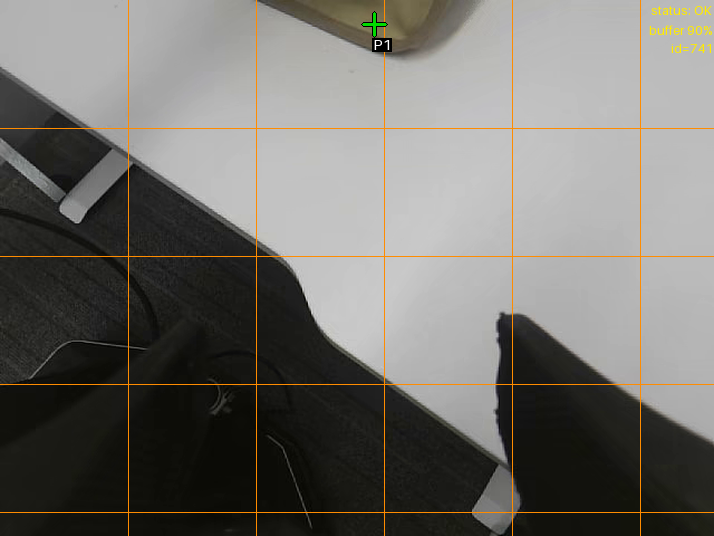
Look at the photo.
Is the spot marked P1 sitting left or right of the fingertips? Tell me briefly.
Pretty sure it's right.

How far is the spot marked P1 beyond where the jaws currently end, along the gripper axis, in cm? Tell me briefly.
I'd say 30.6 centimetres.

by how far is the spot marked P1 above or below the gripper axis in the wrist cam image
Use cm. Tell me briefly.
Looks like 5.7 centimetres up.

